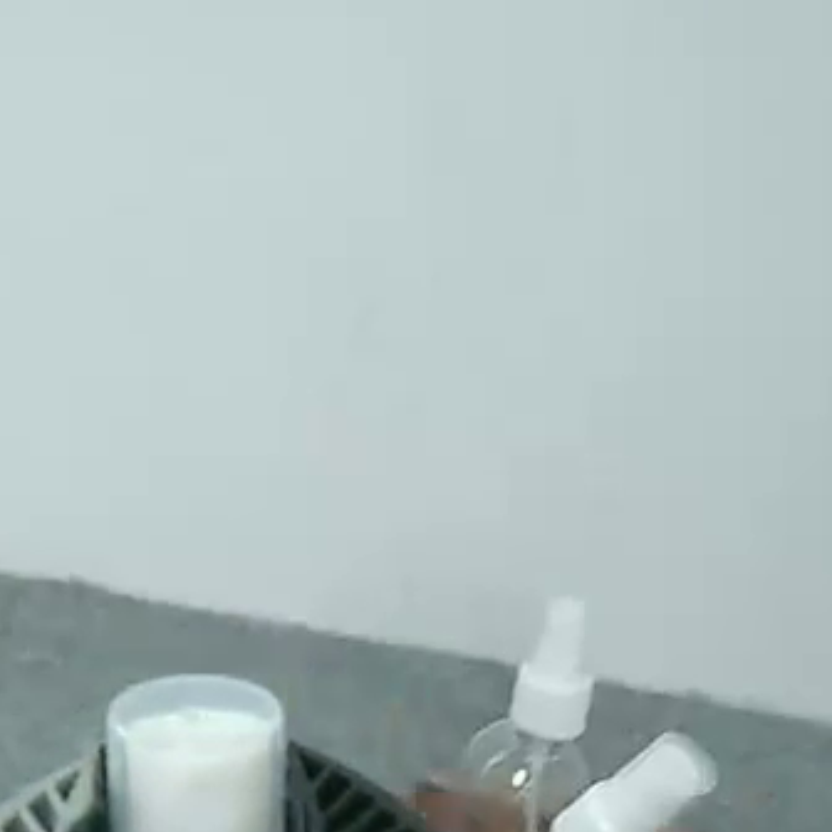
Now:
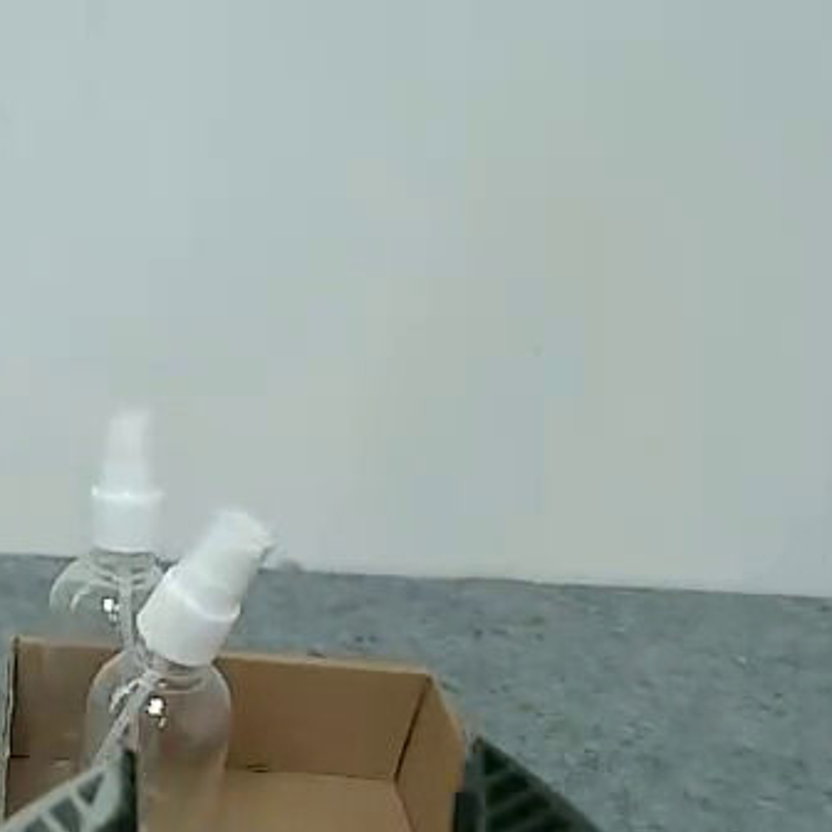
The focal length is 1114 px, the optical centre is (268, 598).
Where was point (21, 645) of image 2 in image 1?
[428, 788]
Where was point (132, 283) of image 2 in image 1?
[573, 414]
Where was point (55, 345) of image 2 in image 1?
[487, 466]
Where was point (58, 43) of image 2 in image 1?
[539, 192]
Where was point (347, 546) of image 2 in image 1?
[761, 685]
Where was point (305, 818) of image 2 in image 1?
out of view
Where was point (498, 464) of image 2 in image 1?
out of view
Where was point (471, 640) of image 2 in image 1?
out of view
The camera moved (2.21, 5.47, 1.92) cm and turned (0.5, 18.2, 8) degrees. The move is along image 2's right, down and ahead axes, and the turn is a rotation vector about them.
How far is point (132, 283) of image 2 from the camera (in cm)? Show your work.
In image 1: (573, 414)
Lens distortion: small
Corrected for the turn = (573, 414) rotated by (-0.5, -18.2, -8) degrees = (186, 415)
Parallax in y = 415 - 283 = 132 px
Pixels from centre = 415 - 598 = -183 px
Depth = (focal length * move down - pixels from centre * move ahead) / parallax = (1114 * 5.47 - (-183) * 1.92) / 132 = (6093.58 - (-351.36)) / 132 = 6444.94 / 132 = 48.8 cm
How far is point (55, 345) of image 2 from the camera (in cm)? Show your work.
In image 1: (487, 466)
Lens distortion: small
Corrected for the turn = (487, 466) rotated by (-0.5, -18.2, -8) degrees = (111, 473)
Parallax in y = 473 - 345 = 128 px
Pixels from centre = 473 - 598 = -125 px
Depth = (focal length * move down - pixels from centre * move ahead) / parallax = (1114 * 5.47 - (-125) * 1.92) / 128 = (6093.58 - (-240)) / 128 = 6333.58 / 128 = 49.5 cm
